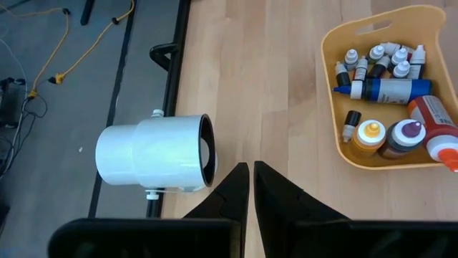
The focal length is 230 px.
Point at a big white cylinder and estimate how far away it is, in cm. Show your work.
Pixel: (153, 154)
Endpoints: (95, 155), (214, 150)
Size in the image = √((214 − 95)² + (155 − 150)²) = 119 px
True size ≈ 17.0 cm
Depth = focal length × true size ÷ size in the image = 230 × 17.0 ÷ 119 = 32.9 cm
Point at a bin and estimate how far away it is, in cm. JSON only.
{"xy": [417, 21], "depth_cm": 30.2}
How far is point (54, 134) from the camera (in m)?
1.996
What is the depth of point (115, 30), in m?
2.079
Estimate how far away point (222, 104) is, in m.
0.458
